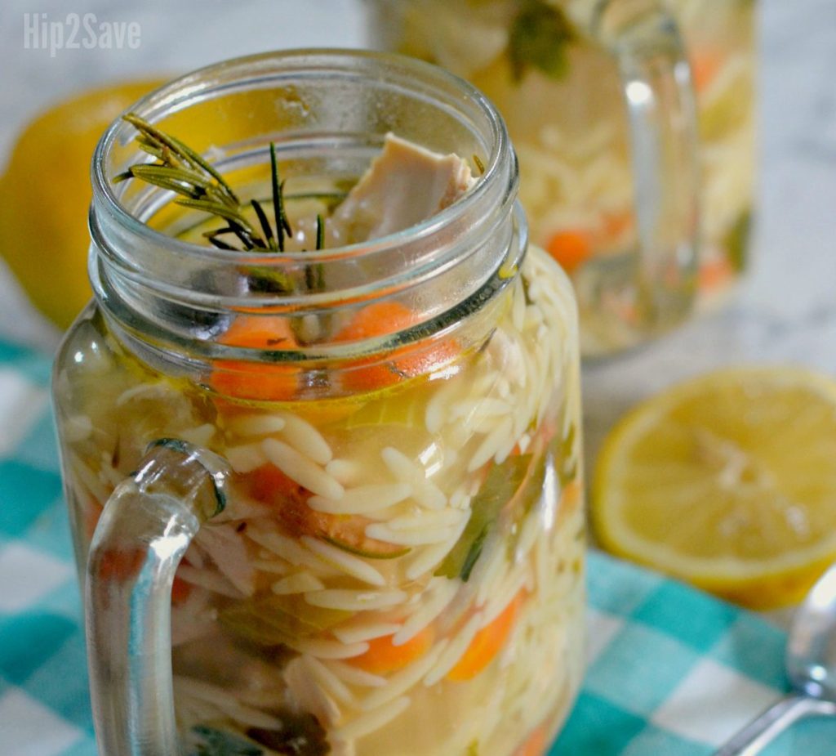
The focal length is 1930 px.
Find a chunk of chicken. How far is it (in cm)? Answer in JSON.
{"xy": [401, 191], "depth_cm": 33.3}
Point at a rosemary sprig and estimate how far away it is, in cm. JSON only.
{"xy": [222, 202], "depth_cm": 32.4}
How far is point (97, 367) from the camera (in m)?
0.33
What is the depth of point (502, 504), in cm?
32.6
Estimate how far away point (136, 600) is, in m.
0.29
